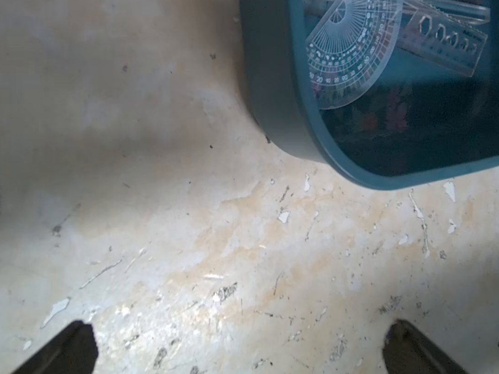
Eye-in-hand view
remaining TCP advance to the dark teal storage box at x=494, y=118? The forward offset of the dark teal storage box at x=494, y=118 from the gripper's fingertips along the tool axis is 17.1 cm.
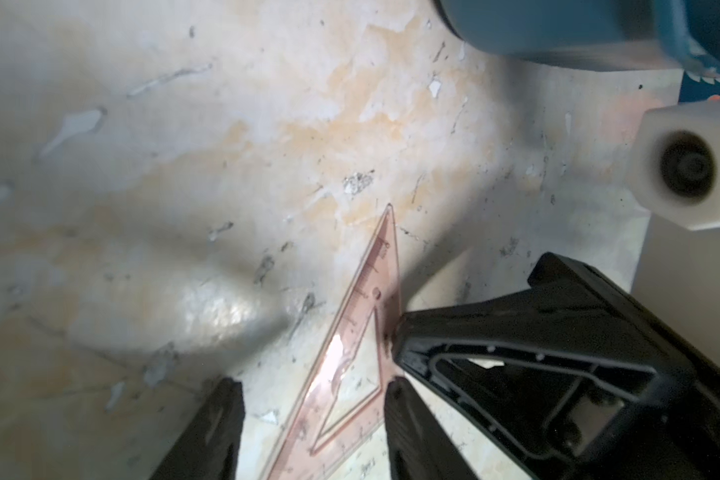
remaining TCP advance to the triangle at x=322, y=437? The forward offset of the triangle at x=322, y=437 from the gripper's fingertips along the tool axis is 0.9 cm.
